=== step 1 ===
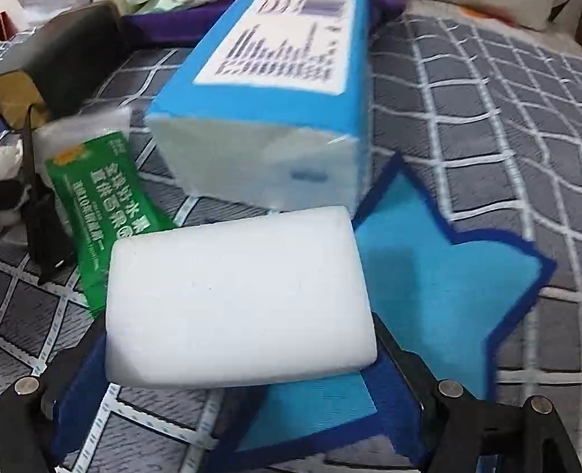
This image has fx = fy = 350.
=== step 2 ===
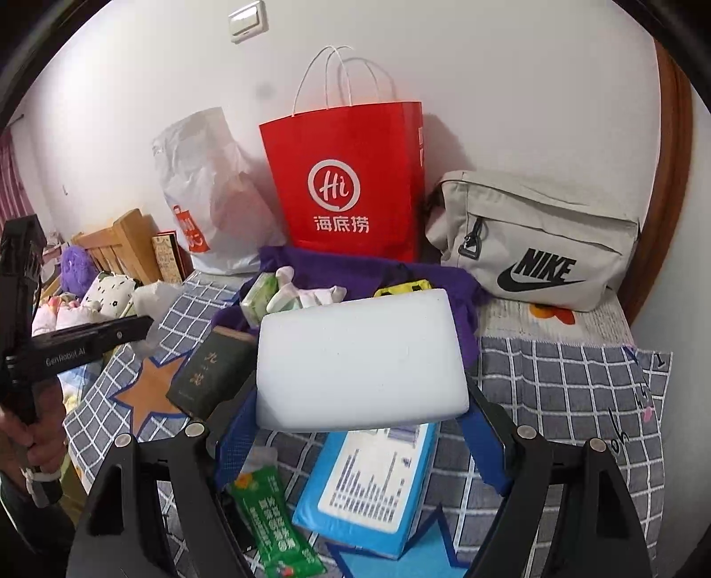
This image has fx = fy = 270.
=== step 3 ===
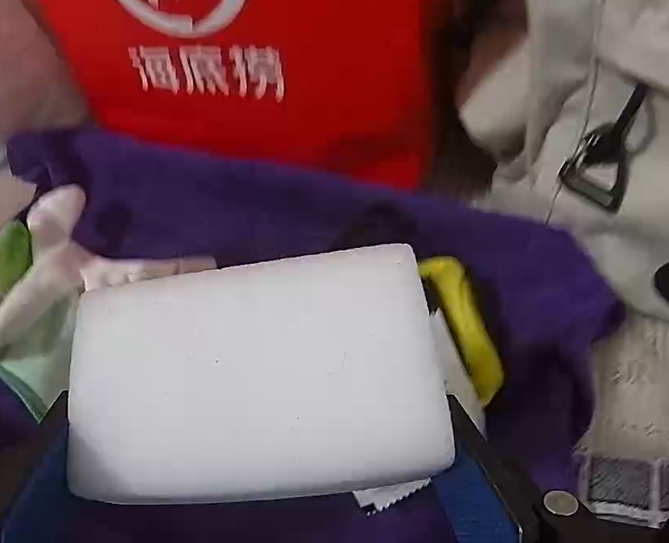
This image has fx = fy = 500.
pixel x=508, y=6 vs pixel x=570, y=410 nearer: Pixel x=570, y=410.
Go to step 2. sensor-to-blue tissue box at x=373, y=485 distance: 0.178m.
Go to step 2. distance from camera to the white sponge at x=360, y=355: 0.099m.
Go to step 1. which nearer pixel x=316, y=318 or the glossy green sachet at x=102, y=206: Pixel x=316, y=318.
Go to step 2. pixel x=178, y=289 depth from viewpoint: 0.218m.
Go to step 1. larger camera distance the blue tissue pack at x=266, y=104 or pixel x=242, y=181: Pixel x=242, y=181.
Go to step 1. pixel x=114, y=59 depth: 0.255m.
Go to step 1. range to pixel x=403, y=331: 0.130m.
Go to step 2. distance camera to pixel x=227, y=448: 0.067m.
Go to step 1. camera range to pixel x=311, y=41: 0.150m.
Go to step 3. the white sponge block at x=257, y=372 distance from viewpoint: 0.097m.
